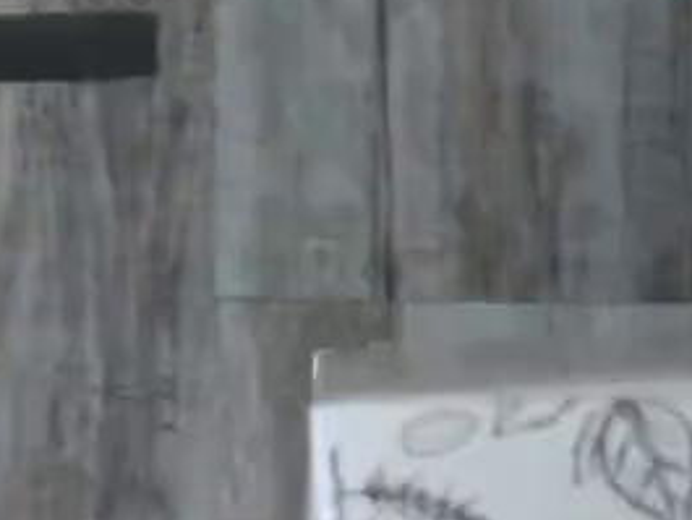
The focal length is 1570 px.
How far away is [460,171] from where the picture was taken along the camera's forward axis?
44.3 cm

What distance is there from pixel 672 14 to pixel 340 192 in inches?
4.09

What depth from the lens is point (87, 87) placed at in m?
0.442

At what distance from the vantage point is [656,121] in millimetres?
443

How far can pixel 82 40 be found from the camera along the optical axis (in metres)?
0.442

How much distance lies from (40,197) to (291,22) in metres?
0.086

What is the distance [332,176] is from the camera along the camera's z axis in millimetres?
442

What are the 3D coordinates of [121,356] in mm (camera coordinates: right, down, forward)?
(-63, 27, 441)

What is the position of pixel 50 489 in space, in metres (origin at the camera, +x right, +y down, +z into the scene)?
(-0.083, 0.065, 0.441)

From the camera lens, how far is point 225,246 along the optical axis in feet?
1.448

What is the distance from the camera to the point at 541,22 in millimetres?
443

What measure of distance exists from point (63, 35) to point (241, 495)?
0.454ft

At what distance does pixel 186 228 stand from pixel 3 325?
0.192 feet

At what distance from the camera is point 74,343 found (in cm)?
44.1

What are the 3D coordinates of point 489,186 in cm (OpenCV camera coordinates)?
(4.0, -2.0, 44.3)

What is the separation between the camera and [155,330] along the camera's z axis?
1.447ft
